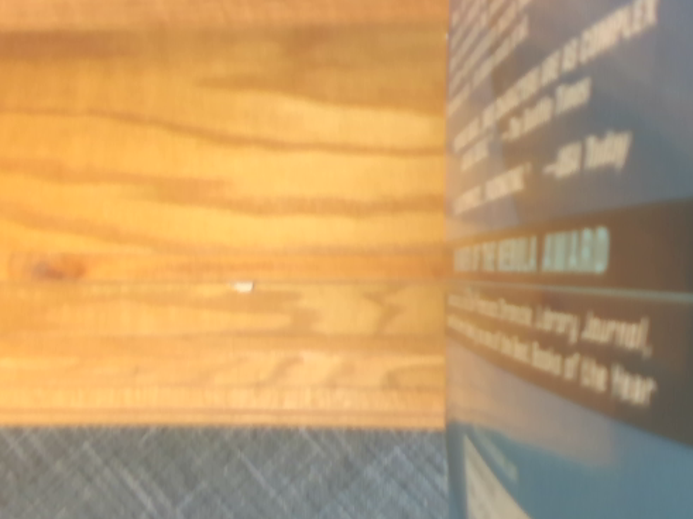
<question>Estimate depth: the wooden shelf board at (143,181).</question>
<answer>I'd estimate 0.528 meters.</answer>
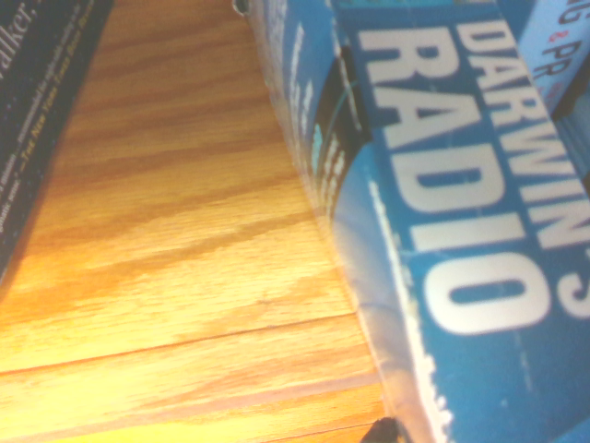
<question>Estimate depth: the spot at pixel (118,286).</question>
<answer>I'd estimate 0.184 meters.</answer>
